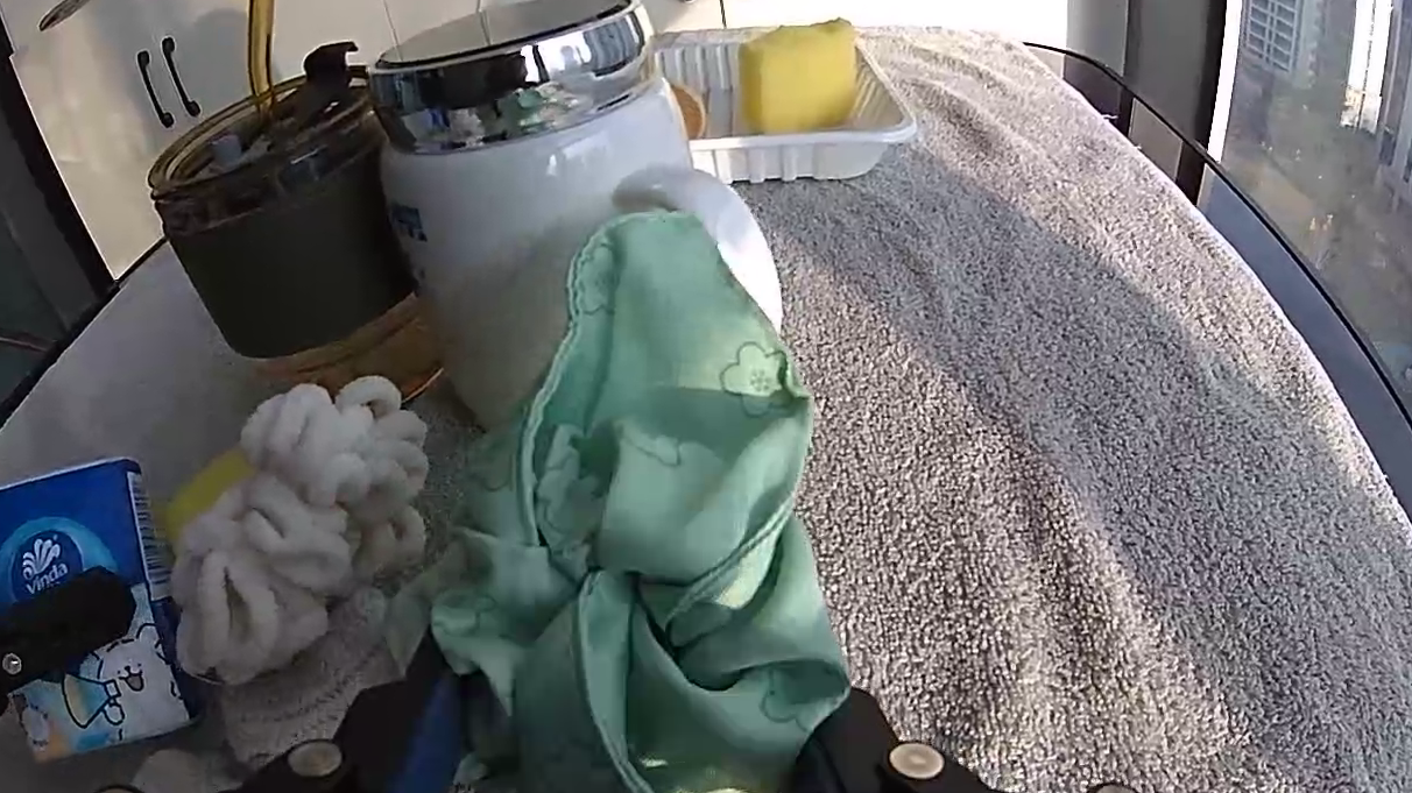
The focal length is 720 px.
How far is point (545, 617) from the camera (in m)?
0.100
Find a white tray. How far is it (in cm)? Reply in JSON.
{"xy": [703, 58], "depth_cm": 43.3}
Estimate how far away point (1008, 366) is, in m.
0.208
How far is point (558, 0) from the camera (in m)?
0.178
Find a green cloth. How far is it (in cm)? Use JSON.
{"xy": [639, 615], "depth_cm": 9.4}
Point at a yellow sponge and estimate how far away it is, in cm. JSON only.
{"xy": [799, 69], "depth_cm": 33.3}
